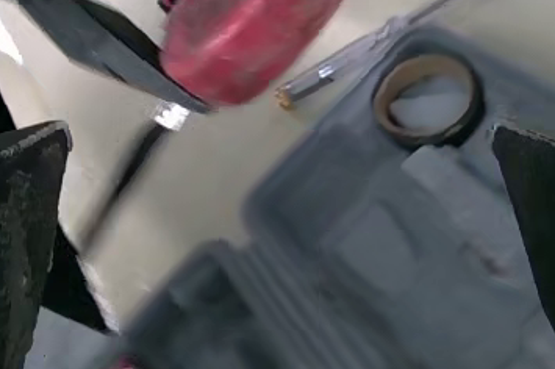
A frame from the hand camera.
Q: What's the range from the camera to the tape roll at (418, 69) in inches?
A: 10.0 inches
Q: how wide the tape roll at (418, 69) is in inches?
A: 1.7 inches
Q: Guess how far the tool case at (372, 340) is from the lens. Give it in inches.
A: 8.2 inches
